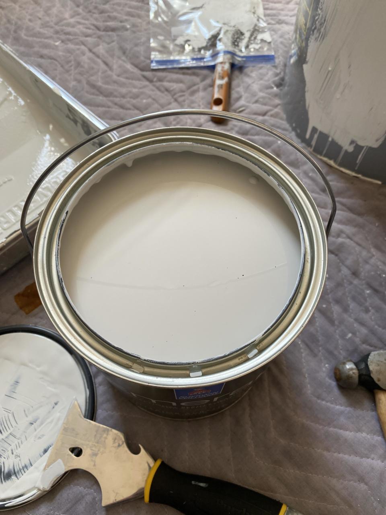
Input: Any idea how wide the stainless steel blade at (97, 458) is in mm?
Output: 66 millimeters
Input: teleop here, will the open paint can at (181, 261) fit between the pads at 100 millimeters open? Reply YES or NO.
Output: NO
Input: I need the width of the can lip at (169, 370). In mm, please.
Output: 170 millimeters
